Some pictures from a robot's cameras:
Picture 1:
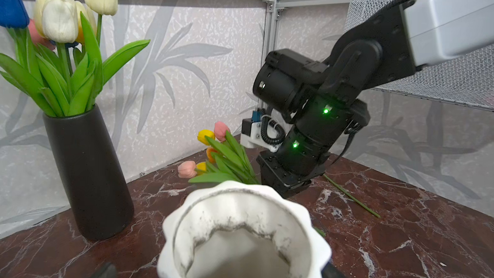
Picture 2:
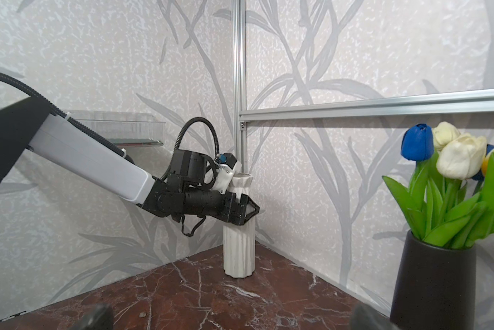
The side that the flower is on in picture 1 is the left.
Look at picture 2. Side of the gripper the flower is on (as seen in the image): right
